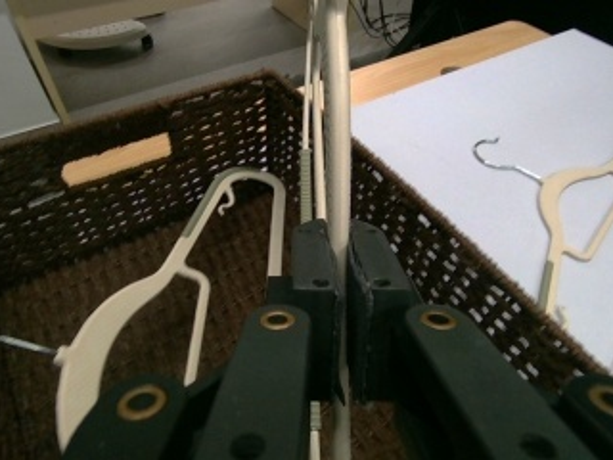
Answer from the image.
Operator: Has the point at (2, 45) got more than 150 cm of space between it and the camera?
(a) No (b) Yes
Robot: a
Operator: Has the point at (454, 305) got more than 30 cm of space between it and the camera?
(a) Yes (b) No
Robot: b
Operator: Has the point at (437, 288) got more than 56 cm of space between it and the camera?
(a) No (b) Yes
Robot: a
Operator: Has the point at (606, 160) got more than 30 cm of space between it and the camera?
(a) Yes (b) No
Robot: a
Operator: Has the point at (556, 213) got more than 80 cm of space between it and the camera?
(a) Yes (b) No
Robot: b
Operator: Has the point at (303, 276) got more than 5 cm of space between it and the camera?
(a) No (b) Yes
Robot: b
